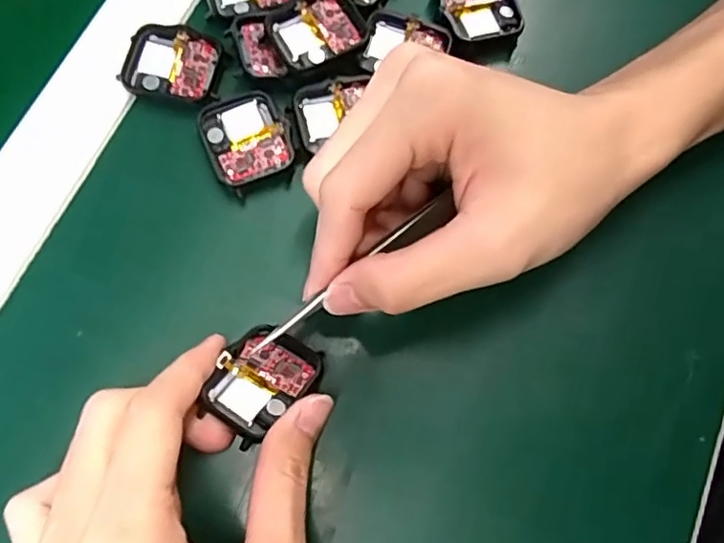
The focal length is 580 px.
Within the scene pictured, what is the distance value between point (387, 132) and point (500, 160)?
39mm

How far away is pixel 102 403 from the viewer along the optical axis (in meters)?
0.20

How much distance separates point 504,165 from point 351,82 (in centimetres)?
10.6

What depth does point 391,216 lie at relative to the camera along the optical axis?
0.24 meters

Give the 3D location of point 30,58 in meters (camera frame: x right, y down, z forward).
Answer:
(-0.766, -0.492, 1.321)

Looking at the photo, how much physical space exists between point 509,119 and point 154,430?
0.16 metres

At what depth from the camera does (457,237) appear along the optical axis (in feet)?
0.65

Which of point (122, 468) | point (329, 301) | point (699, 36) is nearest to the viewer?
point (122, 468)

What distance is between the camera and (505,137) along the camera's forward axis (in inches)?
7.76

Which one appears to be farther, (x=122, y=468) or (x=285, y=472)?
(x=285, y=472)

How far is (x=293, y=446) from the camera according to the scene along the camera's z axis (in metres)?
0.21

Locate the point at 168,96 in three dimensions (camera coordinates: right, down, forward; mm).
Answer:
(-89, -81, 265)

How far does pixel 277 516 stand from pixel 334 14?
220mm

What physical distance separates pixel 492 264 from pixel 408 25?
5.81 inches

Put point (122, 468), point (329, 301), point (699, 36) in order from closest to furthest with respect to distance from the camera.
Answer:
point (122, 468) < point (329, 301) < point (699, 36)

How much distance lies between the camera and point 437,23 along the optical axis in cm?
28.3

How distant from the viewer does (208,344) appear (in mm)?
230

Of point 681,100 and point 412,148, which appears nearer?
point 412,148

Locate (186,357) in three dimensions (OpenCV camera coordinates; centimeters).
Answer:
(-6.6, 3.2, 21.9)

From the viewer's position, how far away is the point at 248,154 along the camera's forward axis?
0.26m

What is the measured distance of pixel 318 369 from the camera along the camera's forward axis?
23.4 cm

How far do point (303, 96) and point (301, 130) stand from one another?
1.8 centimetres

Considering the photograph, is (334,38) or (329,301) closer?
(329,301)
